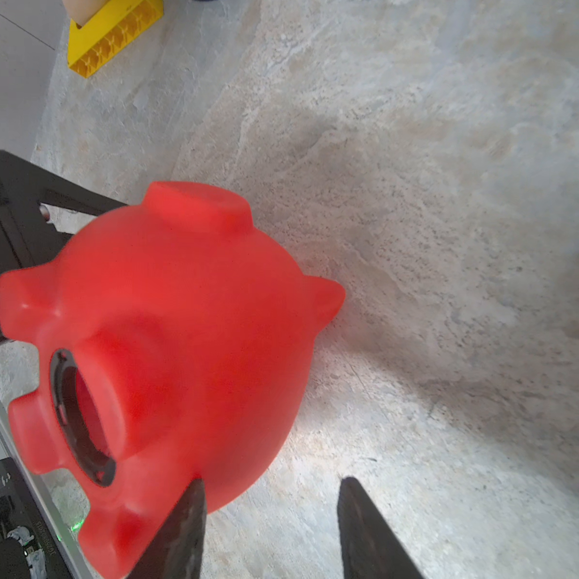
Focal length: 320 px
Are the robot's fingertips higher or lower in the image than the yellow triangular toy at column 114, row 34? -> lower
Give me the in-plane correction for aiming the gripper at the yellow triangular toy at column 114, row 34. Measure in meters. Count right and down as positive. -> [-0.121, -0.150]
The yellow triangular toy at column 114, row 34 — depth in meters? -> 0.244
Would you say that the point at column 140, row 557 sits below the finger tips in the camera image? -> yes
